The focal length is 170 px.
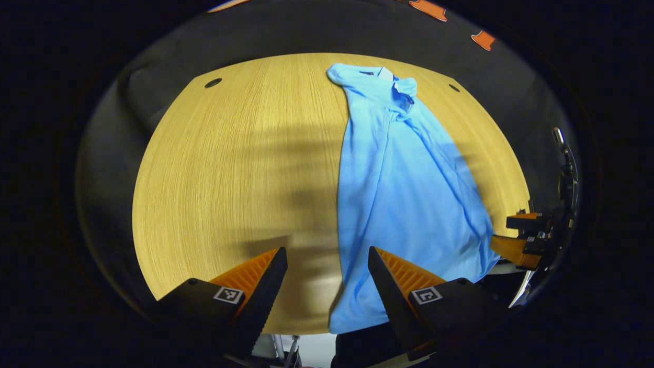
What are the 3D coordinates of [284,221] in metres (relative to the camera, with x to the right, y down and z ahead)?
(-0.053, 0.052, 0.196)

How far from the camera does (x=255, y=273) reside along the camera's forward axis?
3.75 inches

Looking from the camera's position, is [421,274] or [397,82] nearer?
[421,274]

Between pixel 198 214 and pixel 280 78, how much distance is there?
0.370 metres

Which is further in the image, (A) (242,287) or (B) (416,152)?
(B) (416,152)

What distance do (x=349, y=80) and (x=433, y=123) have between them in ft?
0.700

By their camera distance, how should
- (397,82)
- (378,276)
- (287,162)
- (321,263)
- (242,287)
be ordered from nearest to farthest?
(242,287)
(378,276)
(321,263)
(287,162)
(397,82)

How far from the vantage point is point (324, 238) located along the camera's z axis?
19.3 centimetres

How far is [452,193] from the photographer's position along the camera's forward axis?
0.229 meters

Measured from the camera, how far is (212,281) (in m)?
0.072

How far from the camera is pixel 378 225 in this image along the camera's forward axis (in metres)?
0.198

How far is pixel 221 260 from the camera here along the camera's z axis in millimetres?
165

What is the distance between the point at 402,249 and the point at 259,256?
0.566 ft

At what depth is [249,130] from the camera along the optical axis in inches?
9.82

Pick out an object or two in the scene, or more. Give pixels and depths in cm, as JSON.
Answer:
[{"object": "table", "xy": [228, 168], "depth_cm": 21.6}]

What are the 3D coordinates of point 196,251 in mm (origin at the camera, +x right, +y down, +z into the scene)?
(-184, 106, 163)

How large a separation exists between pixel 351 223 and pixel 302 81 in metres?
0.350

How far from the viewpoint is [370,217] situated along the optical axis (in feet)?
0.658
